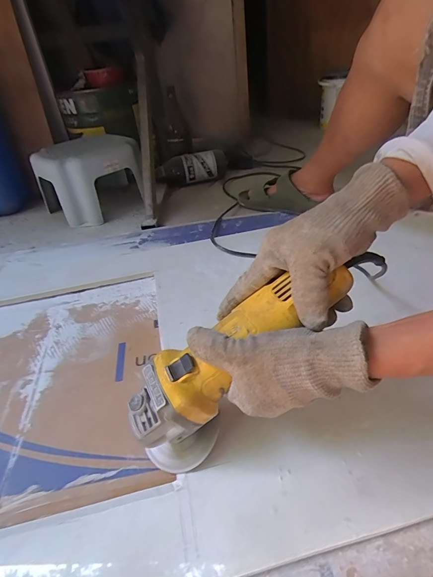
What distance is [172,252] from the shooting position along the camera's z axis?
0.700 meters

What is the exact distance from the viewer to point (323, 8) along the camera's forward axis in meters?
1.476

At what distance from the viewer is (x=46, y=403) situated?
17.24 inches

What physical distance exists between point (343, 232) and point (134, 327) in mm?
386

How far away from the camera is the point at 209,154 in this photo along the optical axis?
1036 mm

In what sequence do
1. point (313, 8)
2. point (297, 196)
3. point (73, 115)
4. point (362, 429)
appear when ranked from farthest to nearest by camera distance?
point (313, 8) → point (73, 115) → point (297, 196) → point (362, 429)

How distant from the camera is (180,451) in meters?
0.350

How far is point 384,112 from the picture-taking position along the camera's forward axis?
0.449 meters

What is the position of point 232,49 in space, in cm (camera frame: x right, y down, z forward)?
(5.9, -87.8, 117.1)

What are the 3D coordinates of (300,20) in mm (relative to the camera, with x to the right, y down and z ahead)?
(391, -1247, 1479)

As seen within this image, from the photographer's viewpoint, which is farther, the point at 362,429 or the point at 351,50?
the point at 351,50

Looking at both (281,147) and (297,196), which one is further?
(281,147)

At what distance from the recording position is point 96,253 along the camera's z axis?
73.7cm

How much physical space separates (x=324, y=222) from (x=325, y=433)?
241 mm

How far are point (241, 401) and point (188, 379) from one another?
5.1 centimetres

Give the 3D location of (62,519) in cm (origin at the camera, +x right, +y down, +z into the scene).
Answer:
(-15.3, 23.0, 31.8)

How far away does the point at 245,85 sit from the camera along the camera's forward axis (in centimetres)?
129.0

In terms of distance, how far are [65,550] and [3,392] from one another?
0.824ft

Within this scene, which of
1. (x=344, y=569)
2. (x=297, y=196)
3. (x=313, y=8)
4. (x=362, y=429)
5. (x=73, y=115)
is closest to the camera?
(x=344, y=569)

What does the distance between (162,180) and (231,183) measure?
22.5 centimetres

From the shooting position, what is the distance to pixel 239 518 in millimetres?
305

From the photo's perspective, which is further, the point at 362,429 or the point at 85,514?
the point at 362,429

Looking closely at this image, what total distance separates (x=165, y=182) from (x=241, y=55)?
612mm
